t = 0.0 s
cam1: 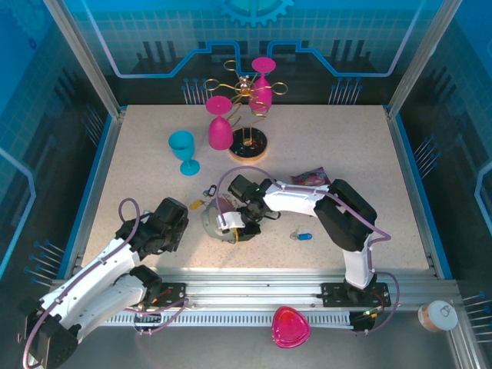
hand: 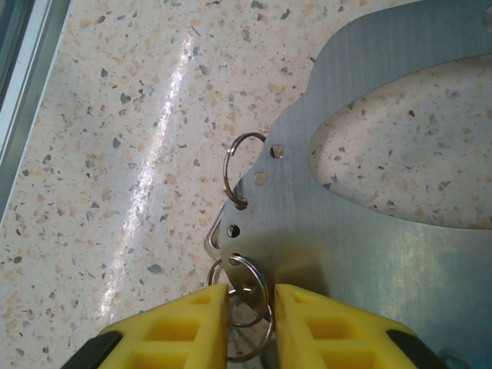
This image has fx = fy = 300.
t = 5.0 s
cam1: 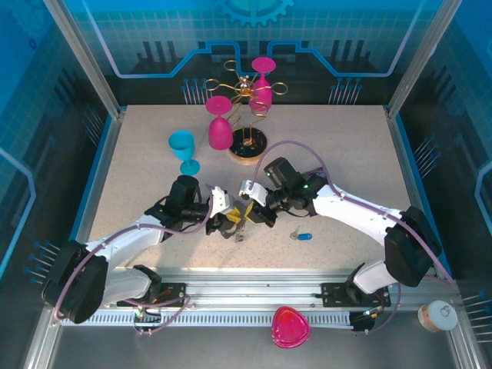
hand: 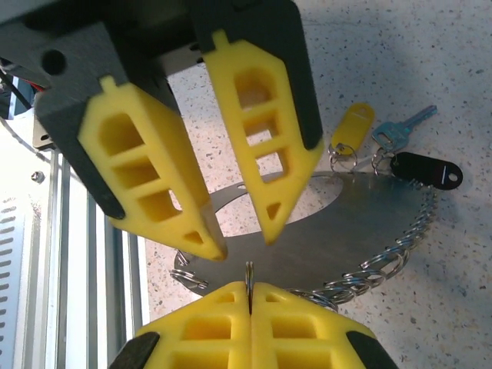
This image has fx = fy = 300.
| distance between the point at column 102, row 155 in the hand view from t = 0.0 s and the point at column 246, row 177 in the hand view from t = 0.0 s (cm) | 5.4 |
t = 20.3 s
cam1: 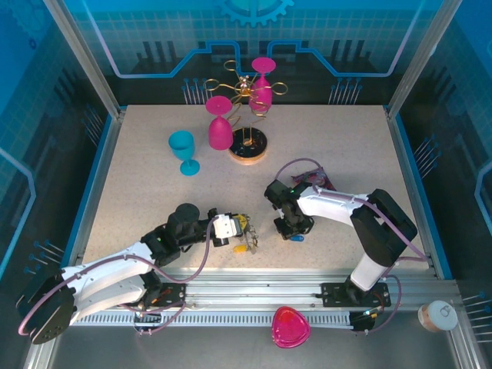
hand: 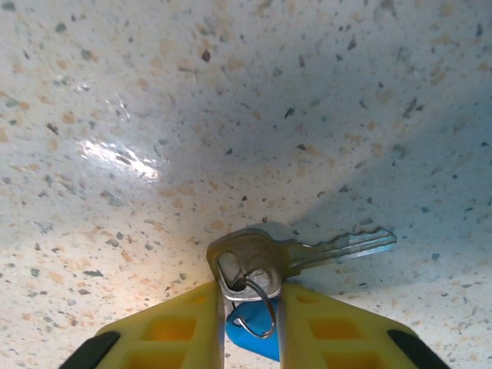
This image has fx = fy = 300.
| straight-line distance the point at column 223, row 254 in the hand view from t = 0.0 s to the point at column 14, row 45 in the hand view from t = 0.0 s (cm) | 11.5 |
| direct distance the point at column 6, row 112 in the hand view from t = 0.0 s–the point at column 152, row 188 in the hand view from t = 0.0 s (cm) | 6.6 |
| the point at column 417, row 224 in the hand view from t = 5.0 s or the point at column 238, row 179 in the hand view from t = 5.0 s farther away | point at column 238, row 179 in the hand view from t = 5.0 s |
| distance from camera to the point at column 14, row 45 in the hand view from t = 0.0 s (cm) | 11.6 |
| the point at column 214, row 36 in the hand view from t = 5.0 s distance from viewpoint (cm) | 7.4 |
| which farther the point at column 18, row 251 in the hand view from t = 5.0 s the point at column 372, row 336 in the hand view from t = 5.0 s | point at column 18, row 251 in the hand view from t = 5.0 s |
